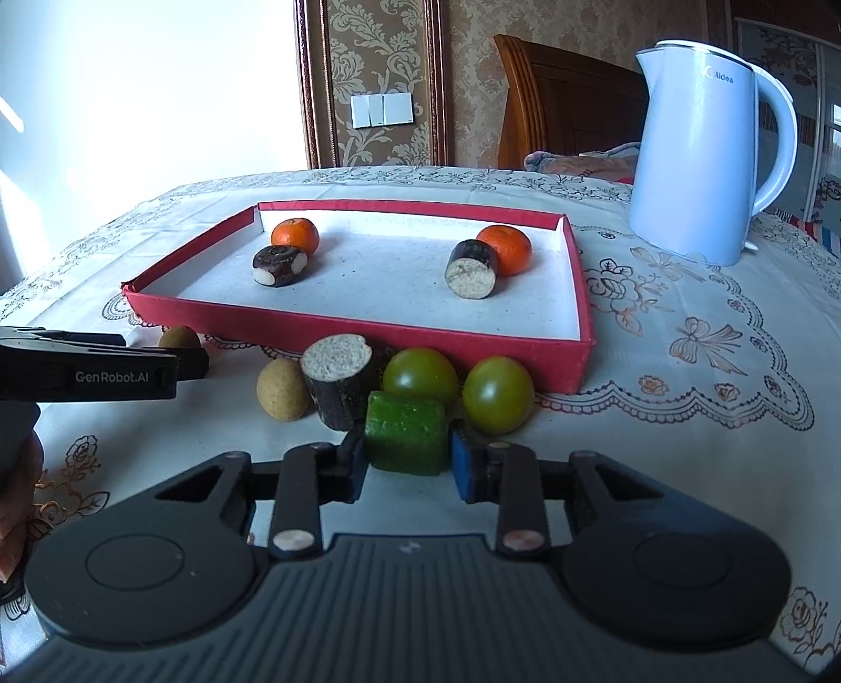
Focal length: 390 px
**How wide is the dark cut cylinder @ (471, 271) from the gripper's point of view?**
0.033 meters

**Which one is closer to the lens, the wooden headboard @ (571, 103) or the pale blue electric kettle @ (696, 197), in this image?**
the pale blue electric kettle

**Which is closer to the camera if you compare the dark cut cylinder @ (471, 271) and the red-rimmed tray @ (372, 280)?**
the dark cut cylinder

